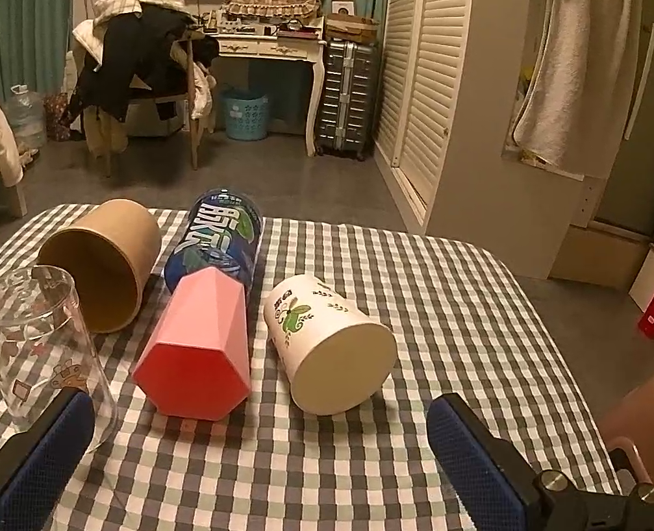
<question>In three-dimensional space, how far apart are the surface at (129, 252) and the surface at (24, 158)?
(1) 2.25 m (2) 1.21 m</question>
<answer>1</answer>
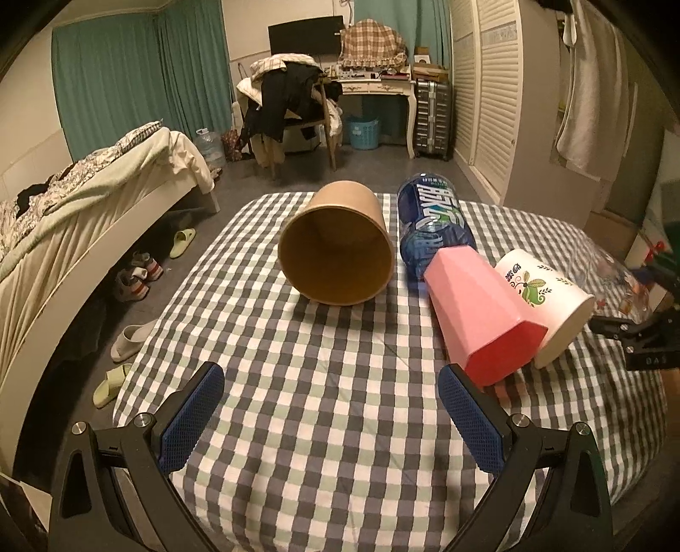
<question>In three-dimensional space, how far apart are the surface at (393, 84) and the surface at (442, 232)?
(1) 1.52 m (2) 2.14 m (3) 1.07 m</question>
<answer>2</answer>
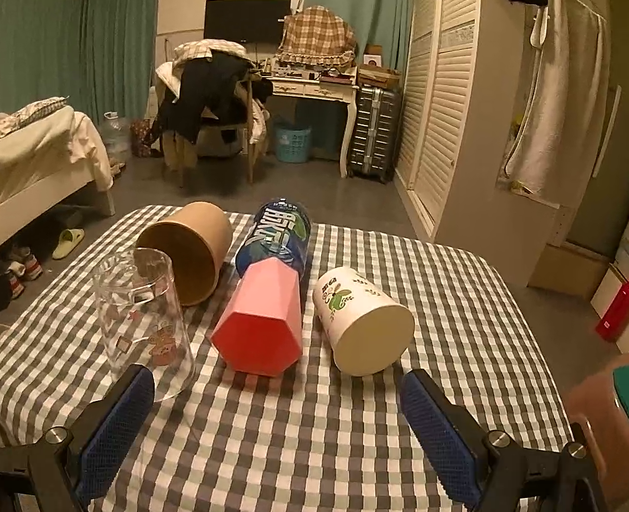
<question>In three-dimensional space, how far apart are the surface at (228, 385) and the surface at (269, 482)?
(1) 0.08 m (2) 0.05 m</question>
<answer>1</answer>
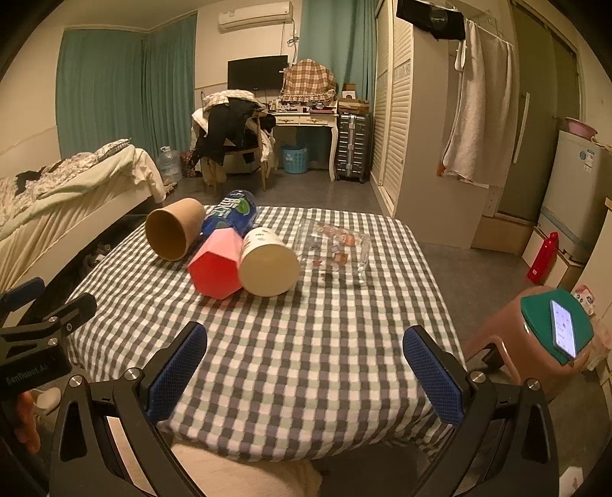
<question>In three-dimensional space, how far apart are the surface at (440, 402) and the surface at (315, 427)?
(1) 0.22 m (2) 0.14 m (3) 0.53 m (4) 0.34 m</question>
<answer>2</answer>
